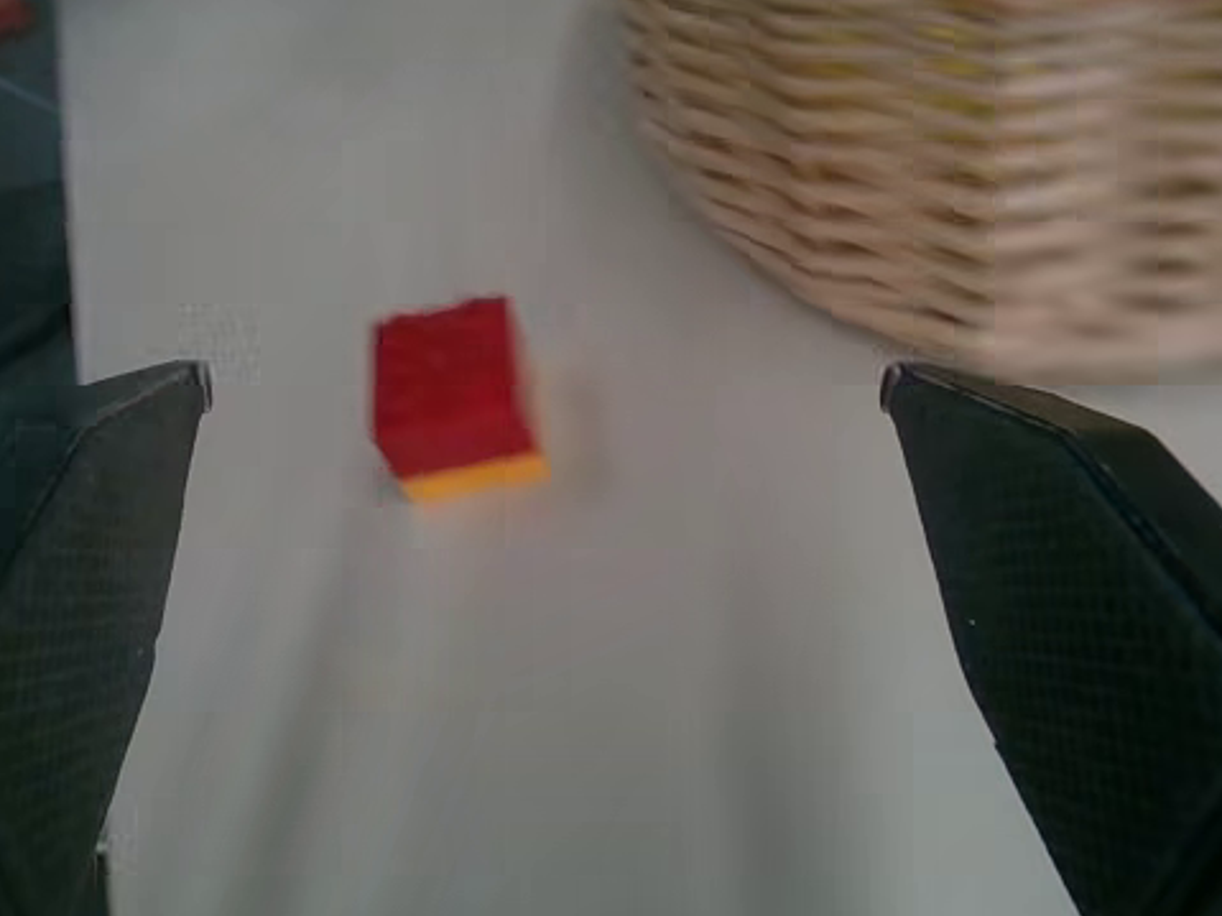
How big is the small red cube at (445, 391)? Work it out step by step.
Real span ≈ 3.1 cm
Edge pixels: (433, 311), (458, 468)
Apparent span = √((458 − 433)² + (468 − 311)²) = 159 px
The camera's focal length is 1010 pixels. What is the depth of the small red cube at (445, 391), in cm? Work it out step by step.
Distance from the camera = focal length × real span / apparent span = 1010 × 3.1 / 159 = 19.7 cm
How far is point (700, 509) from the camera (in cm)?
19.4
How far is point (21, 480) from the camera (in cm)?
7.0
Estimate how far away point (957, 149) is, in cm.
16.2
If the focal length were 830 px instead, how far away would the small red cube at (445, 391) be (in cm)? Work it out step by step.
Distance from the camera = focal length × real span / apparent span = 830 × 3.1 / 159 = 16.2 cm
